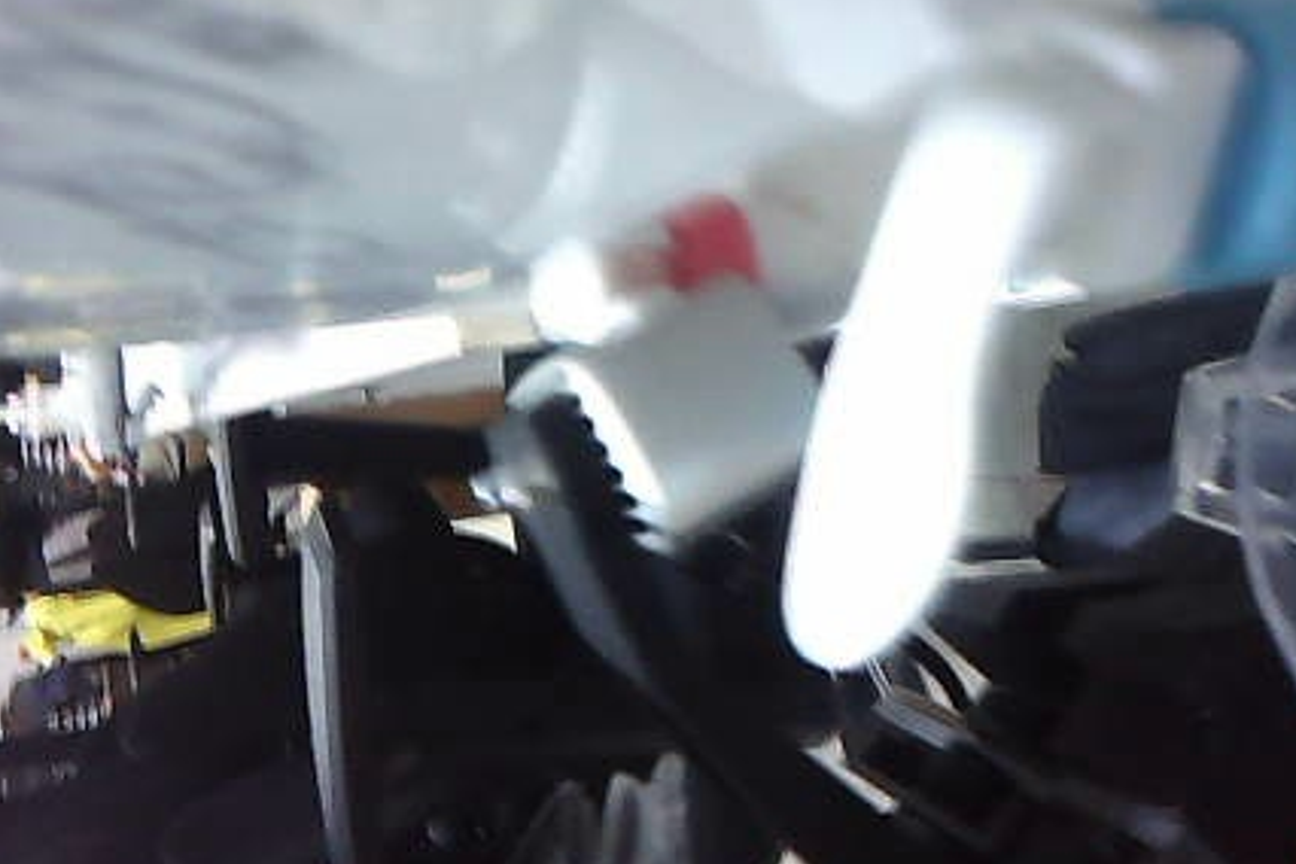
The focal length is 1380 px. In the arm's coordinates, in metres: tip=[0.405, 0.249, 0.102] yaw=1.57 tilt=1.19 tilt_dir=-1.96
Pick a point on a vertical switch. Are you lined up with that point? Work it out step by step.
Vertical switch: pixel (902, 390)
Spot straight below the gripper: (977, 717)
Offset right in the image ≈ -0.009 m
Offset up in the image ≈ 0.024 m
Image right, in the arm's axes = (cos(yaw), sin(yaw)) = (cos(1.57), sin(1.57)) = (0.001, 1.000)
Image up, in the arm's axes = (-sin(yaw), cos(yaw)) = (-1.000, 0.001)
Move = offset right × image right + offset up × image up = -0.009 × (0.001, 1.000) + 0.024 × (-1.000, 0.001) = (-0.024, -0.009) m
New position = tip + move = (0.405, 0.249) + (-0.024, -0.009) = (0.381, 0.240) m
Distance to move = √((-0.024)² + (-0.009)²) = 0.026 m
Lined up (within 0.02 m)? 0.026 ≥ 0.02, so no
